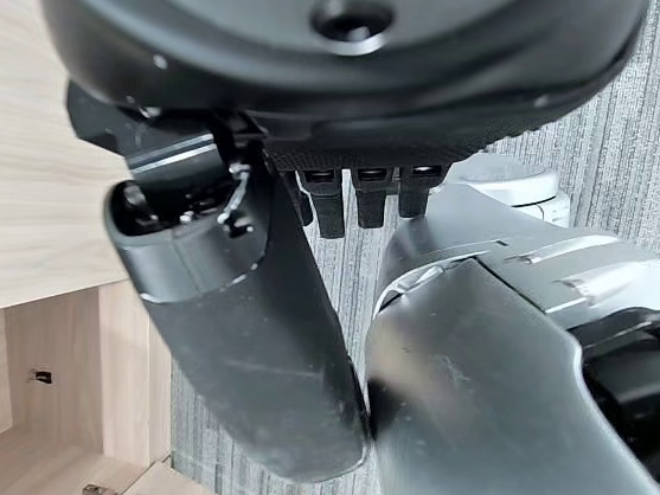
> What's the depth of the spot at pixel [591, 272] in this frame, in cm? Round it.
12 cm
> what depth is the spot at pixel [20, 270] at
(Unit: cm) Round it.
34 cm
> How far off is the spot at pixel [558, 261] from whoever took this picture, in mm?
132 mm
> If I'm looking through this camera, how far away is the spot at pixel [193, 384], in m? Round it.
0.06 m
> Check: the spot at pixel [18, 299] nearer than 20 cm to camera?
no
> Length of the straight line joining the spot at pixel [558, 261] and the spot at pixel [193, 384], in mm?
131 mm
